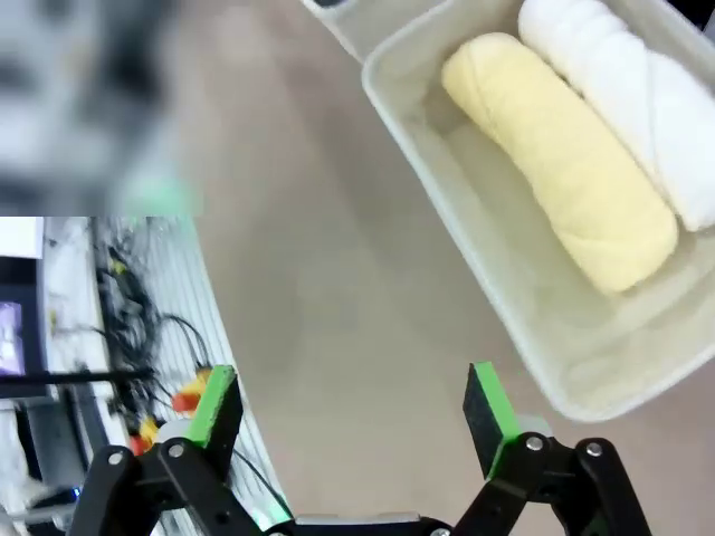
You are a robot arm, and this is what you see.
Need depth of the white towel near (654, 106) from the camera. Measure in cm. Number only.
19.2
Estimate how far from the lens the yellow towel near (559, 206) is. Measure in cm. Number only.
24.3
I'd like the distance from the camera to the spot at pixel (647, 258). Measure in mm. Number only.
207
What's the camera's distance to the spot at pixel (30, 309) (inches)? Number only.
34.1
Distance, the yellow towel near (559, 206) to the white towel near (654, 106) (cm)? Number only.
9.8
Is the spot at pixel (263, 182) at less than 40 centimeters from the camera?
no
